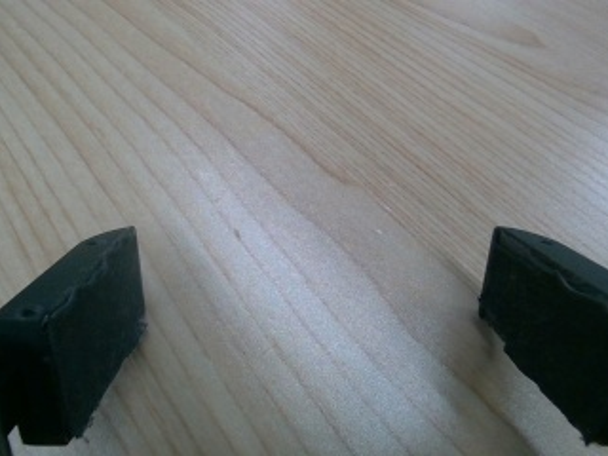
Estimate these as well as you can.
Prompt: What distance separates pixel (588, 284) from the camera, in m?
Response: 0.066

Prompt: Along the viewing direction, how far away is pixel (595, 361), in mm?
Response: 64

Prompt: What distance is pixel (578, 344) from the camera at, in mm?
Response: 67

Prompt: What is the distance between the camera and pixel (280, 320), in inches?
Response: 3.9

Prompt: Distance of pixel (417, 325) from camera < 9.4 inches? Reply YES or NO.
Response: YES.

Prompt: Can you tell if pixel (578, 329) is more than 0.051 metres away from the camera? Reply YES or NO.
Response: YES.

